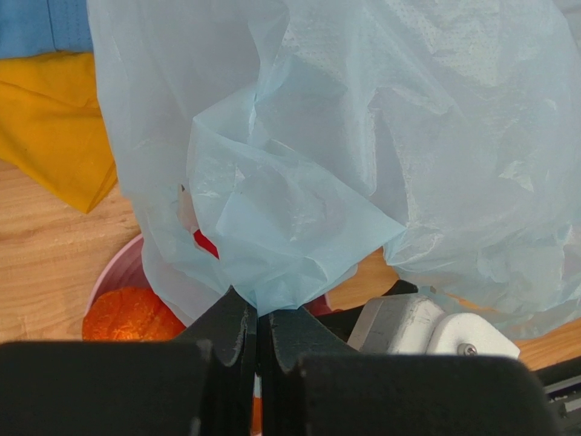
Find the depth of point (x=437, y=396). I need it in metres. roughly 0.031 metres
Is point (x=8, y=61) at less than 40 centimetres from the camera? yep
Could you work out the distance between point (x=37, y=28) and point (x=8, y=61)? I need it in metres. roughly 0.033 metres
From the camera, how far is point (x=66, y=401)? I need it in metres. roughly 0.029 metres
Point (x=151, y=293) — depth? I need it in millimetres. roughly 266 millimetres
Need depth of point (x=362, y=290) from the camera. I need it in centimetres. roughly 37.4 centimetres
